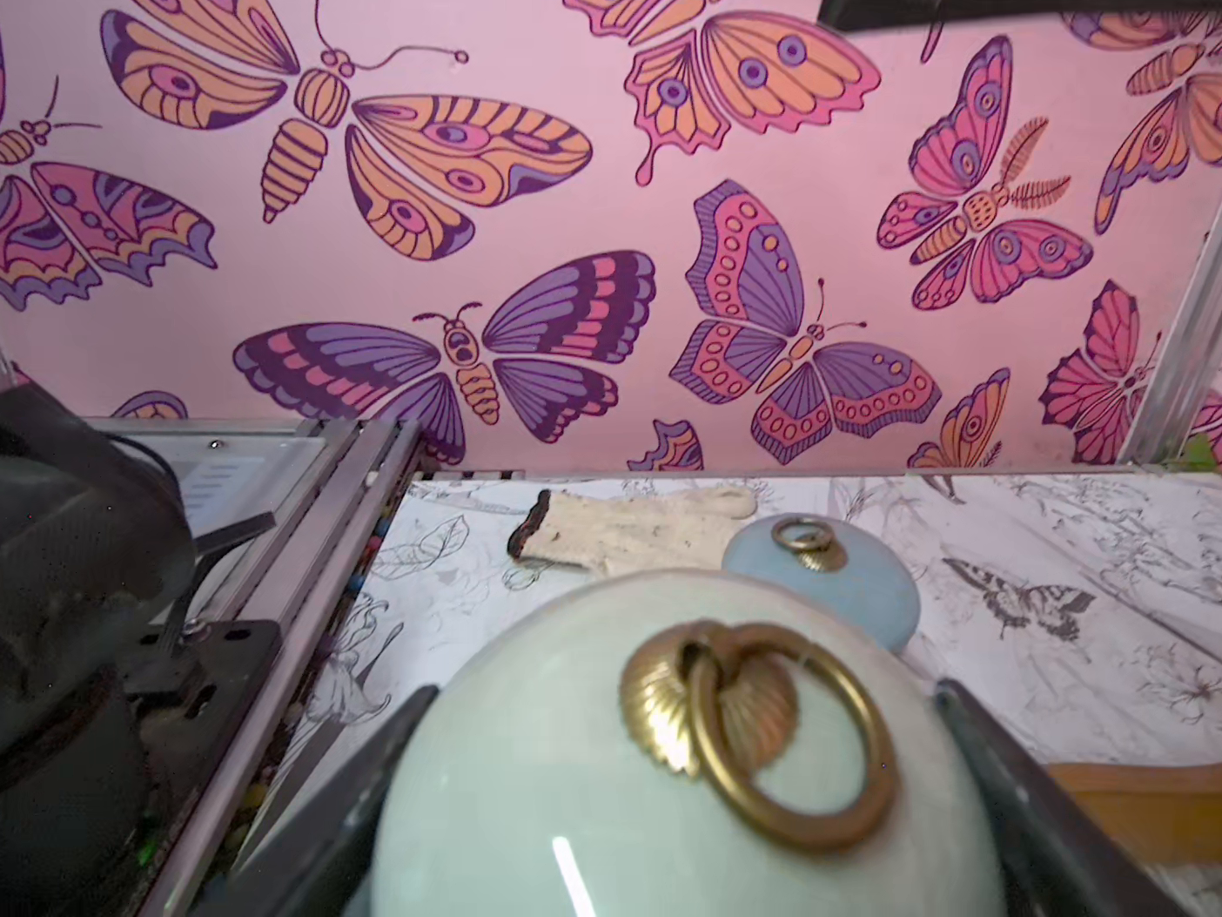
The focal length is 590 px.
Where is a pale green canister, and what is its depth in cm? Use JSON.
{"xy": [587, 776], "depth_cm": 6.3}
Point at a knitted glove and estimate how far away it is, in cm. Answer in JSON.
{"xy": [633, 528], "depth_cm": 37.9}
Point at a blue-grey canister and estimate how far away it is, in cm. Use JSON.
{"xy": [850, 596], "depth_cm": 22.5}
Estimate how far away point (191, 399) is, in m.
0.462
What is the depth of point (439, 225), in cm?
44.0
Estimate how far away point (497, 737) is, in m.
0.068
